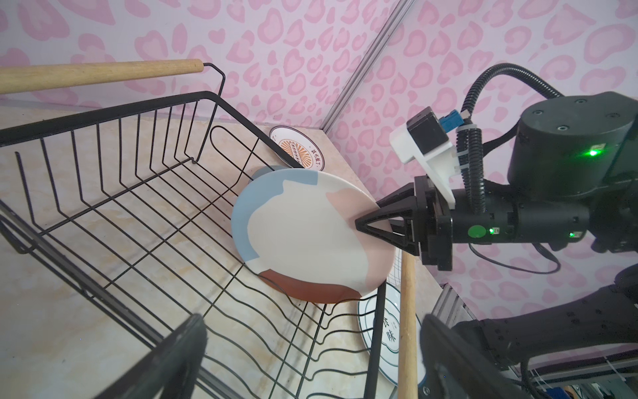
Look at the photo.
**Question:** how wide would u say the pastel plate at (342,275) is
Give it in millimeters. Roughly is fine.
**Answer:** 242 millimeters

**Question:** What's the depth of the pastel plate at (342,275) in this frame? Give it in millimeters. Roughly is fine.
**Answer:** 347 millimeters

